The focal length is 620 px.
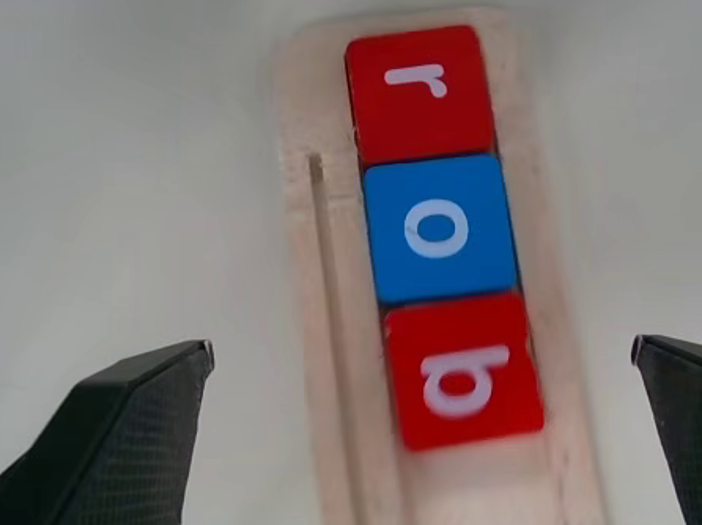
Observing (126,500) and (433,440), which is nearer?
(126,500)

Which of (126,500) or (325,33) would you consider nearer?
(126,500)

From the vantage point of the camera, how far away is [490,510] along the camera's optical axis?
5.39 inches

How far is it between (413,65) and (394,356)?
72mm

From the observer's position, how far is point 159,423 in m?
0.082

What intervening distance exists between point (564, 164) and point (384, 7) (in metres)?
0.062

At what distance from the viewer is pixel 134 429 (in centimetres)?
7.4

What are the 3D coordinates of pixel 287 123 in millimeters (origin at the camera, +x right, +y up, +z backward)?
(-16, 35, -162)

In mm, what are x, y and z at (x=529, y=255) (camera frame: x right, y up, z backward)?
(42, 2, -145)

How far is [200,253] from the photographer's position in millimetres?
156

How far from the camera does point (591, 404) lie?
0.137m

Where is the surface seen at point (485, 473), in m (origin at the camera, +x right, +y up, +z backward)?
(0.031, -0.049, -0.138)

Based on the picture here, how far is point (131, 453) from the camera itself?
72 millimetres

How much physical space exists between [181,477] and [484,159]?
0.321 ft

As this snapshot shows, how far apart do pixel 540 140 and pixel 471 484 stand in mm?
85

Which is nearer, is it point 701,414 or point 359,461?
point 701,414

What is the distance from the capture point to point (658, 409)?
3.66 inches

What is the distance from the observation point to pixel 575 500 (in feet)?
0.438

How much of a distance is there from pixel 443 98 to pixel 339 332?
62 mm

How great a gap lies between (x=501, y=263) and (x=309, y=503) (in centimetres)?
7.0

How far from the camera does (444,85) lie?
15.3 centimetres
